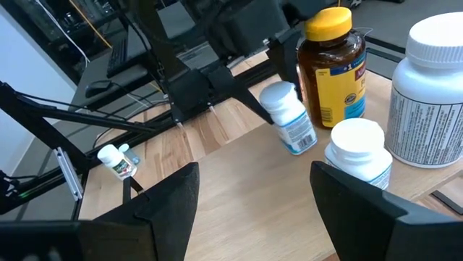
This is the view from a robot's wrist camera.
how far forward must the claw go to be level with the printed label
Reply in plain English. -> Estimated 9.0 cm.
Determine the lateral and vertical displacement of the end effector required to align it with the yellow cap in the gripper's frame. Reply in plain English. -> About 7.9 cm right and 7.2 cm up.
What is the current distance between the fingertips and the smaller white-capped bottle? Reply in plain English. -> I'd put it at 10.9 cm.
